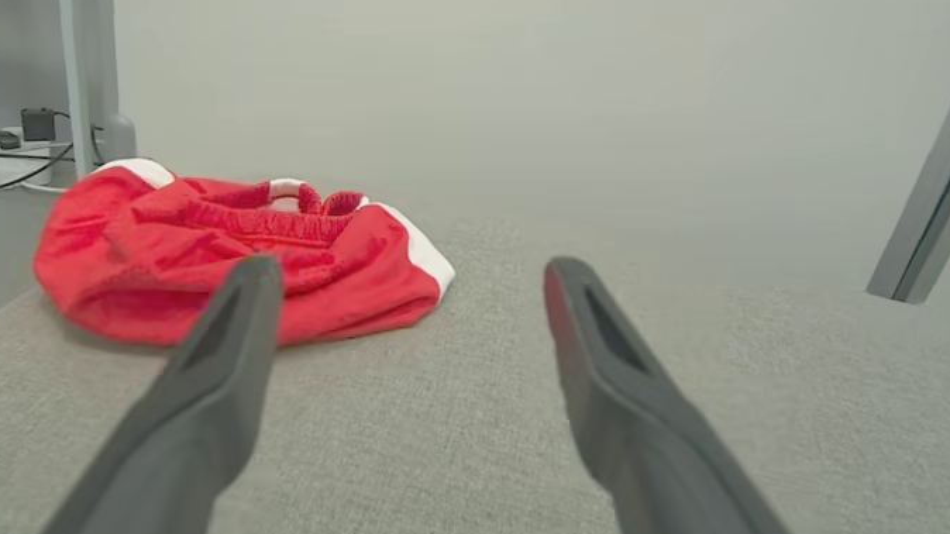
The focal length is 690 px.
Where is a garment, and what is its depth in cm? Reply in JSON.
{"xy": [148, 234], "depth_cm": 32.4}
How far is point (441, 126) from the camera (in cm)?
83.3
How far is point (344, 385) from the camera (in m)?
0.318
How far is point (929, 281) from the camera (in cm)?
74.1
